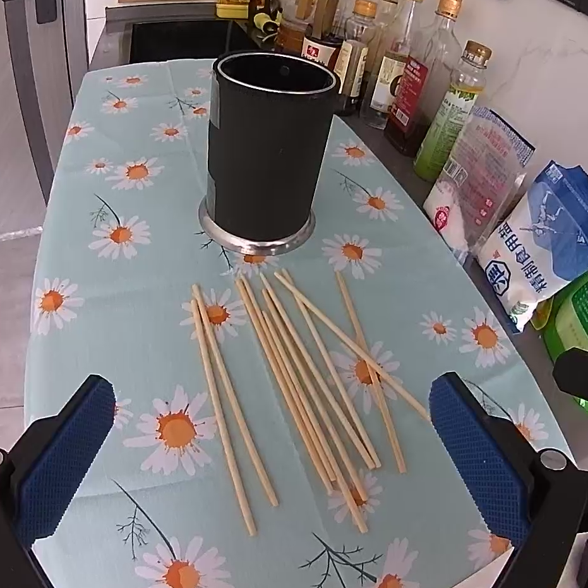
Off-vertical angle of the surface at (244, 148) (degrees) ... 1
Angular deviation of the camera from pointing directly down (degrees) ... 39
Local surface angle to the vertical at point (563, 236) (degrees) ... 22
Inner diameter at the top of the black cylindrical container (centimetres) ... 9.9
